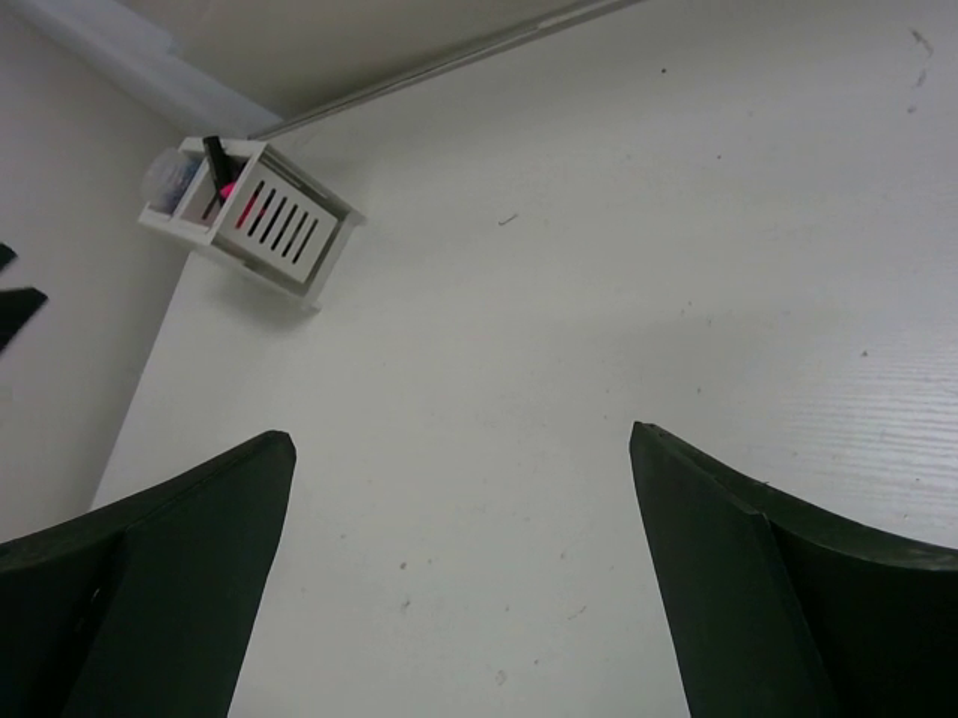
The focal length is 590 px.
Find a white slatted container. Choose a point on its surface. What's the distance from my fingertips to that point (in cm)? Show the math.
Where the fingertips would meet: at (461, 439), depth ≈ 14.9 cm
White slatted container: at (280, 231), depth ≈ 55.6 cm
Forward = object depth − fingertip depth = 55.6 − 14.9 = 40.7 cm
Right of the fingertips ≈ -18.4 cm
Down from the fingertips ≈ -14.4 cm
Straight-line distance = √(forward² + right² + down²) = √(40.7² + (-18.4)² + (-14.4)²) = 46.9 cm
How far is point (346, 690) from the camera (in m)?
0.42
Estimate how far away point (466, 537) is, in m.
0.41
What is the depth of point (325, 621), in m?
0.45
